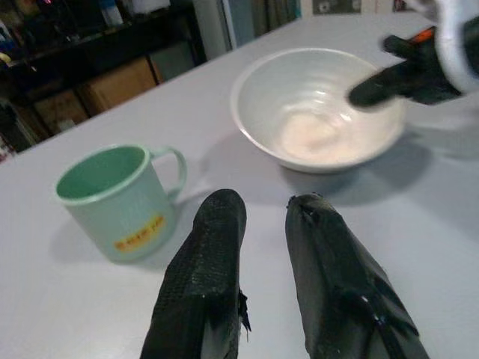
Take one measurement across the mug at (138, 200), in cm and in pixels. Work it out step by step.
True span ≈ 10.6 cm
Edge pixels: (98, 150), (169, 237)
Apparent span = √((169 − 98)² + (237 − 150)²) = 112 px
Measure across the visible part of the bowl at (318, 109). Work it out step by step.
True span ≈ 16.0 cm
Edge pixels: (230, 109), (404, 109)
Apparent span = 404 − 230 = 174 px
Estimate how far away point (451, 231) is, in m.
0.24
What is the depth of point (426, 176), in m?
0.29
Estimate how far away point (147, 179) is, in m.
0.26
